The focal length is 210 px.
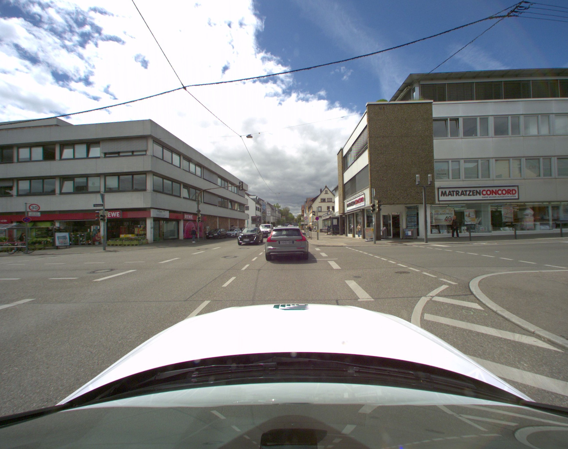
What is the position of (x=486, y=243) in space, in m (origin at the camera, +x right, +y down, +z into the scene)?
(12.09, 1.18, 12.93)

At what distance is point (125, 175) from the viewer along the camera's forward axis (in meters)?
22.0

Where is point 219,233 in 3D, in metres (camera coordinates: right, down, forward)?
(-9.35, 1.39, 28.81)

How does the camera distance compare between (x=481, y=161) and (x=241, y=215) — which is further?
(x=241, y=215)

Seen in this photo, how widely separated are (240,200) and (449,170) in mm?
39266

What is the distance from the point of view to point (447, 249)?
10.7 metres

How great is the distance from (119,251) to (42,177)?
1688cm

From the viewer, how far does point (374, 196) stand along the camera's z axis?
54.7ft

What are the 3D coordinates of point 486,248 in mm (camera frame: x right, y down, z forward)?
(10011, 1235, 10712)

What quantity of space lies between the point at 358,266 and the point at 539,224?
2015 centimetres

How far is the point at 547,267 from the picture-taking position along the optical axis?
618 cm

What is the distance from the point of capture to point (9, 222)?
21.2m

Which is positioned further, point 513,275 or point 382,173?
point 382,173

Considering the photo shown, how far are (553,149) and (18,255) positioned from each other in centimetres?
4094

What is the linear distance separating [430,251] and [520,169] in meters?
14.4

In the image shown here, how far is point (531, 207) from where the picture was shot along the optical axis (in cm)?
1816

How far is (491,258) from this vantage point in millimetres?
7772

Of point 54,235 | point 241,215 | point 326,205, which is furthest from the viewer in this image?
point 326,205

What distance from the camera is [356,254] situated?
33.1ft

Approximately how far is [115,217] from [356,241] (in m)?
23.6

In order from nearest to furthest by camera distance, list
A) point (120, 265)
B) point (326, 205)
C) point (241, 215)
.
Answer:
point (120, 265)
point (241, 215)
point (326, 205)

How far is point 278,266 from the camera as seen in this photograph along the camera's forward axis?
7.65 meters
